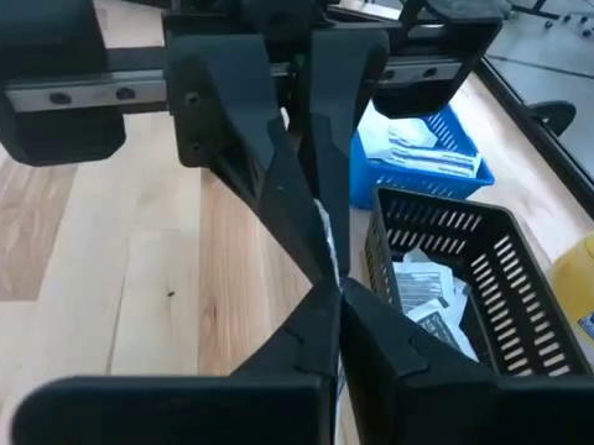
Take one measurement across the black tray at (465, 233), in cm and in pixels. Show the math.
Real size ≈ 13.6 cm
Edge pixels: (374, 209), (575, 338)
Size in pixels = √((575 - 374)² + (338 - 209)²) = 239 px
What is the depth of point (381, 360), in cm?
6.6
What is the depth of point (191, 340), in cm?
22.5
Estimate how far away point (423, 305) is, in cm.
26.4
